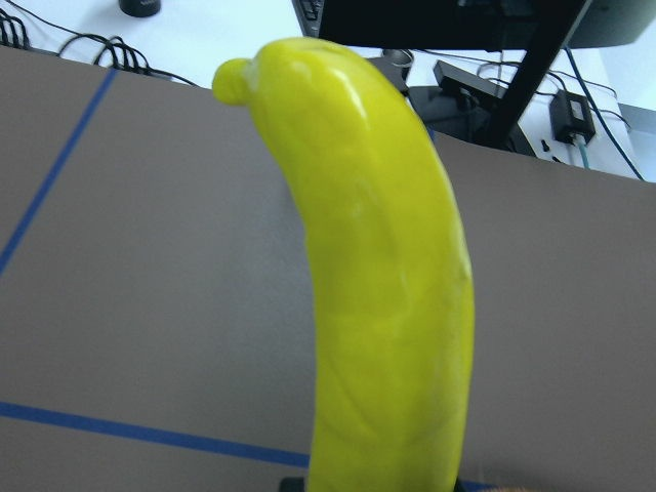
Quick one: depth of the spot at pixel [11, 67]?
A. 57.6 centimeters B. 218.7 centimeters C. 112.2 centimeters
A.
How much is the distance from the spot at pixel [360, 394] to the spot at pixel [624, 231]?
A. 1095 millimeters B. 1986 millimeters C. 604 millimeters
C.
